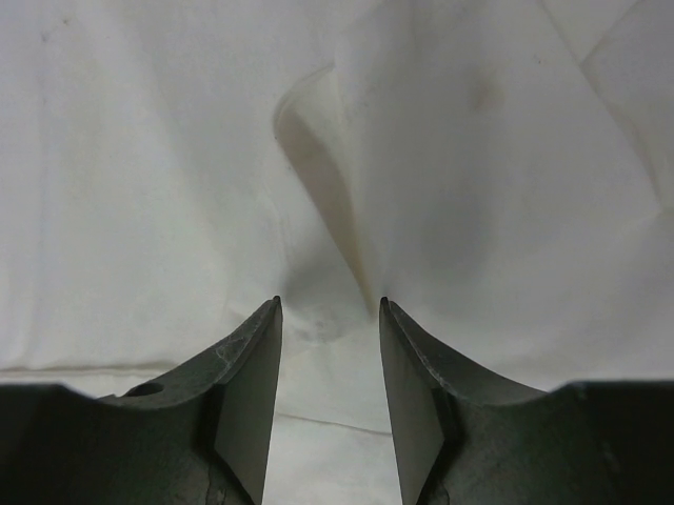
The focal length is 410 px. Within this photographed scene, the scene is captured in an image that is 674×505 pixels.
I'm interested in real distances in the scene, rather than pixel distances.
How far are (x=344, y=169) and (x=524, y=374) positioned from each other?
0.342ft

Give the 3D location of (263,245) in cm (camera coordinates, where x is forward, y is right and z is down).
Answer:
(16.8, -2.9, -0.3)

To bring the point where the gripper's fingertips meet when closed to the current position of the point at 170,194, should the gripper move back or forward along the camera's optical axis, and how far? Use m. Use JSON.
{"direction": "forward", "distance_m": 0.021}

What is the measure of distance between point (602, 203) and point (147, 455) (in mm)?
142

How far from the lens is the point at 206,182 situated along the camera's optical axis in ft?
0.538

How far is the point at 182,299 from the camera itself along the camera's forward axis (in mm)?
188

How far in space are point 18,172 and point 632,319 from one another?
0.259 metres

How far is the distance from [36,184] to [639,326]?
253mm

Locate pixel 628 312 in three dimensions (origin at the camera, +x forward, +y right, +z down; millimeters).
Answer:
(141, 101, 21)

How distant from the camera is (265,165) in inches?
6.11

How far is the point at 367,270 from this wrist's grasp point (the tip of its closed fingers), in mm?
23

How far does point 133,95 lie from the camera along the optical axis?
0.159 m

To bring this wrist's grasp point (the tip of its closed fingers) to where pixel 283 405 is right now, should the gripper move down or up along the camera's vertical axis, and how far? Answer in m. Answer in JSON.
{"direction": "down", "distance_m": 0.051}

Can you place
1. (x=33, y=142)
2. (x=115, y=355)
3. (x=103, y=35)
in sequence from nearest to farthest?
(x=103, y=35)
(x=33, y=142)
(x=115, y=355)

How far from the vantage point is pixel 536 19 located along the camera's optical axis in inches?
4.67

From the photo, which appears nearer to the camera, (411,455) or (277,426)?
(411,455)

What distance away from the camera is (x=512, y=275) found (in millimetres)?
146

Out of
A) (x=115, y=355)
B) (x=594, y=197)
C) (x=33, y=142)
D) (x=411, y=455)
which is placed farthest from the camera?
(x=115, y=355)

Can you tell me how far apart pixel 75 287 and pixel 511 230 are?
0.658 feet

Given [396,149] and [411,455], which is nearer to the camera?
[411,455]

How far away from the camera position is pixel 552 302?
5.75 inches

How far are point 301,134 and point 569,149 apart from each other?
0.088 m

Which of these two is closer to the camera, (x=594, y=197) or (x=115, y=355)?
(x=594, y=197)

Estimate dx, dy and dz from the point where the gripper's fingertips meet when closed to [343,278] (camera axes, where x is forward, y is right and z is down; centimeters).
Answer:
(1.5, 0.5, -1.1)

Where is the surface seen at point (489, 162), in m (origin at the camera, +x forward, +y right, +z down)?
(0.135, 0.051, -0.030)

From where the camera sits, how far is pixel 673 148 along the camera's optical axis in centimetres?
12.1

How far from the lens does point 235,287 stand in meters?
0.178
